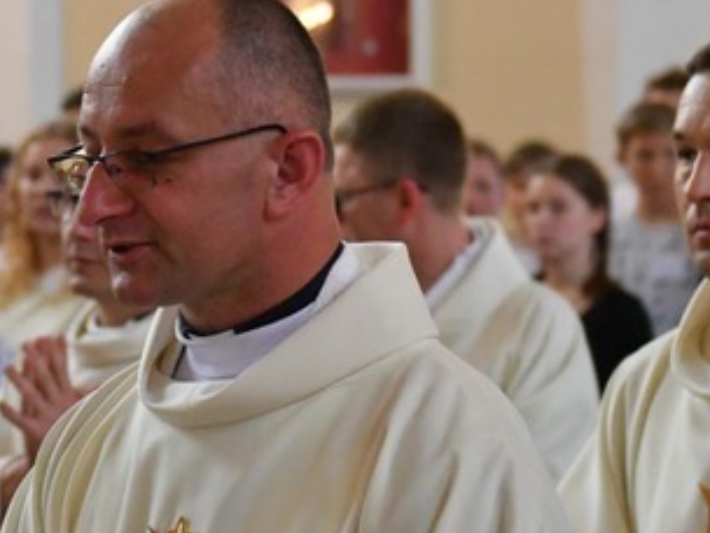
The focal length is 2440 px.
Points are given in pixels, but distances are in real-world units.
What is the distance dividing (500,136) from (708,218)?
883cm

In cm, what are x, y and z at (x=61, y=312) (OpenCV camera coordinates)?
(-85, 13, 702)

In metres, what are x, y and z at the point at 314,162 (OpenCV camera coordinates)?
(-0.06, -0.14, 3.37)

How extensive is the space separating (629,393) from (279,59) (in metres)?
1.67

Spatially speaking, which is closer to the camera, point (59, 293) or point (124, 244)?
point (124, 244)

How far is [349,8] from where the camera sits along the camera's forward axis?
42.9 ft

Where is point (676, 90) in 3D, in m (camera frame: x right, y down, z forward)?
(1.22, -0.67, 9.39)

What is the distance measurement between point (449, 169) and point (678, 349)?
4.75 feet

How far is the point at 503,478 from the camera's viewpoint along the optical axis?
3.17 metres

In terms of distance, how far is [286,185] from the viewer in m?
3.34

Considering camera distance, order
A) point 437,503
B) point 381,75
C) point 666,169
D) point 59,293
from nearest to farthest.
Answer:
point 437,503 → point 59,293 → point 666,169 → point 381,75

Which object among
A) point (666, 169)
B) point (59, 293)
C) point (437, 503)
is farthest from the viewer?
point (666, 169)

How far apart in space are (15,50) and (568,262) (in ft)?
15.4

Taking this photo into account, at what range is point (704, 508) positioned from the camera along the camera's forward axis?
4.49m

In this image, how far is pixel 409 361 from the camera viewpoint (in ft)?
10.9

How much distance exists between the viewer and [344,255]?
3.44 metres

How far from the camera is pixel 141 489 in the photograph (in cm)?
339

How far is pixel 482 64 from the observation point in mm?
13260

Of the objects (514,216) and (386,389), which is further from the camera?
(514,216)

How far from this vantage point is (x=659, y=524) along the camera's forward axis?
4560 millimetres

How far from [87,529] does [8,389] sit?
2.45m

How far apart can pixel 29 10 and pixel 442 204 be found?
20.7 ft

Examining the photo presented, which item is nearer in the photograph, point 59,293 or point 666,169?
point 59,293
